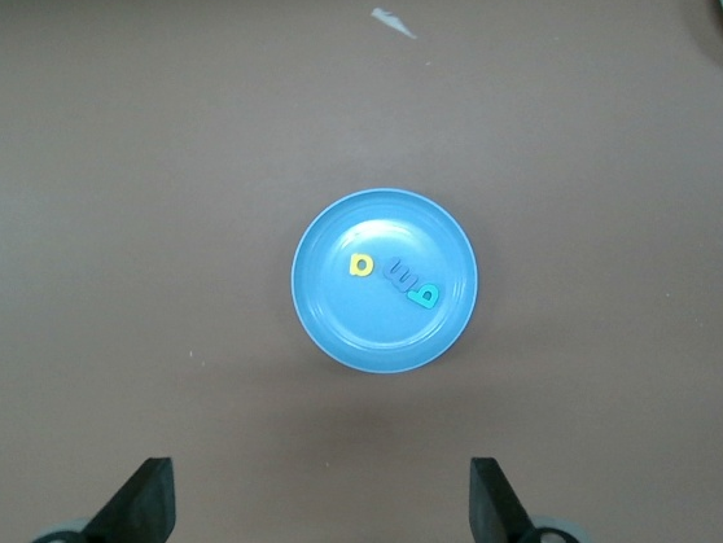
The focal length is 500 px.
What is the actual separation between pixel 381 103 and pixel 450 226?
0.503 ft

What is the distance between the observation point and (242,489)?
0.58 meters

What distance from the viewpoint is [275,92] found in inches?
21.63

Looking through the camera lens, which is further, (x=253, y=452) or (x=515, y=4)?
(x=253, y=452)

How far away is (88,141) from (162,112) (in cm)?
9.2

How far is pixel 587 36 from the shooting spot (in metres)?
0.53

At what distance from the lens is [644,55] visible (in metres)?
0.53

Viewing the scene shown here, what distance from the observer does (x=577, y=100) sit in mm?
537

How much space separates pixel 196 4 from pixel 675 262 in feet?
1.94

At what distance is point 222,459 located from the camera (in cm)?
57.9

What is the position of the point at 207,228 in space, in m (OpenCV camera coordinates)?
(-0.173, -0.048, 0.562)

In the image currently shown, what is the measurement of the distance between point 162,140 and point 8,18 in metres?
0.22

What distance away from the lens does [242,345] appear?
0.57 m

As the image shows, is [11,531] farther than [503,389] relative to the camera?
Yes

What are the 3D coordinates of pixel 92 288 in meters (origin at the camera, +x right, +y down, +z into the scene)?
(-0.311, 0.020, 0.573)

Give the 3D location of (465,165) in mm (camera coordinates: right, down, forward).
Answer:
(113, -115, 547)

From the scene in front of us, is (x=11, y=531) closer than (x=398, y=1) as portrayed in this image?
No

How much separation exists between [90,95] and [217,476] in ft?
1.51

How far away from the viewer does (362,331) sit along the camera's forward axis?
21.85 inches

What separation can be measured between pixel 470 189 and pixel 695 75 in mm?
260

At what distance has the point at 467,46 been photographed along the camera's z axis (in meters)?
0.54
